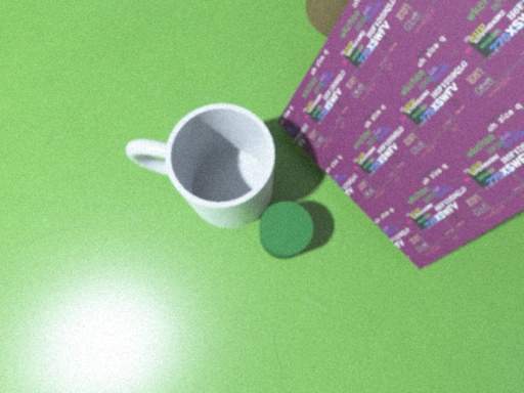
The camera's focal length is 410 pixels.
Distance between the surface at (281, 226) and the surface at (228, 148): 85 millimetres
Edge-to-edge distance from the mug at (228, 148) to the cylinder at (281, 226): 5 millimetres
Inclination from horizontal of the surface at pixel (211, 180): 0°
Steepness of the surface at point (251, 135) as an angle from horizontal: 90°
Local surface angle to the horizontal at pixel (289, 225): 0°
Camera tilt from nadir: 13°
